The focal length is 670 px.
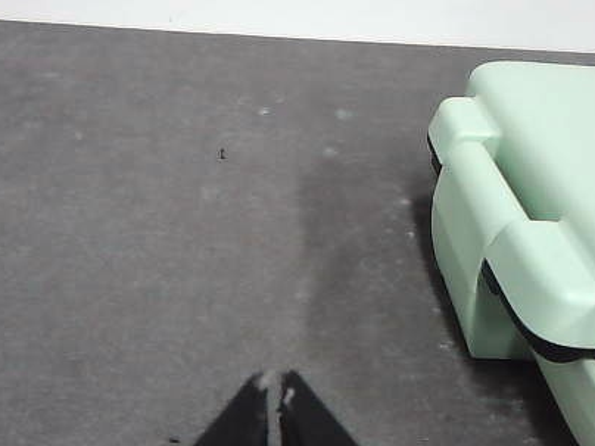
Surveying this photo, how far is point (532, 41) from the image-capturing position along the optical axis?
0.723m

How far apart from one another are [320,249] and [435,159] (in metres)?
0.079

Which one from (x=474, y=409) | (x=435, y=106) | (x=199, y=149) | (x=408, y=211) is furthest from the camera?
(x=435, y=106)

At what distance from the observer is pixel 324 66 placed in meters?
0.632

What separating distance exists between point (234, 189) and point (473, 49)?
1.302 ft

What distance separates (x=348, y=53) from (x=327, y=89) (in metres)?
0.101

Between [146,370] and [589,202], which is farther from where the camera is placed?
[146,370]

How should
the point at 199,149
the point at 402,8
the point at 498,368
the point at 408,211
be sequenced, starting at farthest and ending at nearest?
the point at 402,8, the point at 199,149, the point at 408,211, the point at 498,368

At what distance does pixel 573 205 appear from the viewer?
25.9 cm

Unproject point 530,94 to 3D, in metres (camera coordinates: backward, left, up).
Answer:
(-0.345, -0.118, 0.065)

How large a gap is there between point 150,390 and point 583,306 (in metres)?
0.169

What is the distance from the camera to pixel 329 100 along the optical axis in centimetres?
56.1

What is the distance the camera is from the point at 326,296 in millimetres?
337

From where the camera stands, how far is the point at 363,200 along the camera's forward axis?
1.384ft

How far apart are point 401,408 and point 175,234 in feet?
0.535

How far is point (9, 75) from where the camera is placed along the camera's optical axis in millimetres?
560

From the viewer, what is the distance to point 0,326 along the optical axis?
0.301 meters

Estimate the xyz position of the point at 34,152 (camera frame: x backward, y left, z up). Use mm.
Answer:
(-447, 177, 48)

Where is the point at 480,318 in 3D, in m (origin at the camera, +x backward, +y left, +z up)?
(-0.291, -0.079, -0.041)

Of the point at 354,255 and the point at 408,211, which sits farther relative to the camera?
the point at 408,211

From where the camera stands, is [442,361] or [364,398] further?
[442,361]

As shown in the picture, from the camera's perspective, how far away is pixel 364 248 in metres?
0.378

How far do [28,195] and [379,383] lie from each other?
24.2cm
